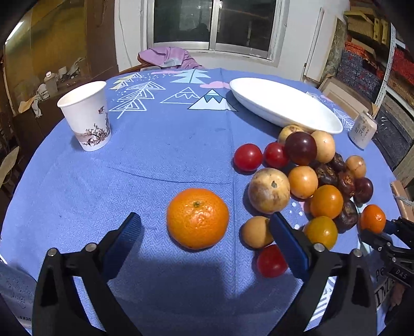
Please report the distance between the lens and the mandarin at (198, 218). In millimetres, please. 100 millimetres.
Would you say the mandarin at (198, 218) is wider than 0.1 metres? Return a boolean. False
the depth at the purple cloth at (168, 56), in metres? 0.809 metres.
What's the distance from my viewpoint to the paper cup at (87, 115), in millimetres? 145 millimetres.
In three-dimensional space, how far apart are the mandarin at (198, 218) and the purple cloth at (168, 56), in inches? 41.8 inches.
